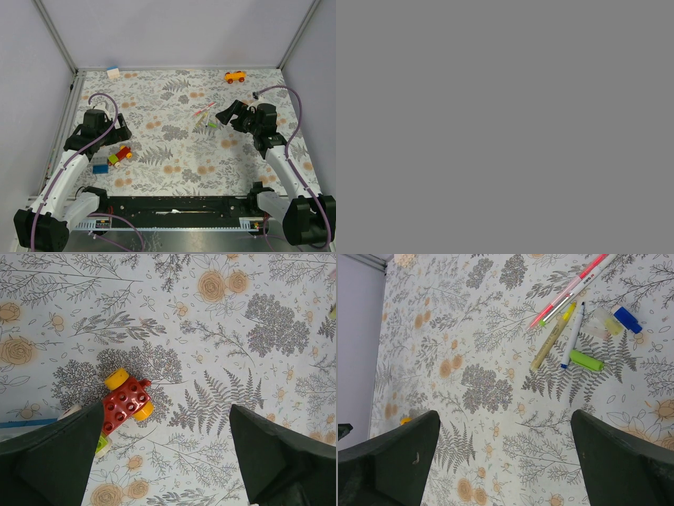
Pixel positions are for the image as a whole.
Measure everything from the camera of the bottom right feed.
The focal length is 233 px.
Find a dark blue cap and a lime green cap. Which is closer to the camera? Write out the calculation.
Dark blue cap: at (627, 320), depth: about 25.2 cm
Lime green cap: at (586, 360), depth: about 28.1 cm
Compare the depths: 25.2 < 28.1
Closer to the camera: dark blue cap
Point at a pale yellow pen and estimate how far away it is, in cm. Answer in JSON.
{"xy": [551, 337], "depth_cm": 31.4}
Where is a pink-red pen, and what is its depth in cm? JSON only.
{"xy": [569, 287], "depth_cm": 30.4}
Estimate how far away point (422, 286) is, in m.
0.581
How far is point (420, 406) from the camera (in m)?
0.533
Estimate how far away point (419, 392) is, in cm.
54.0
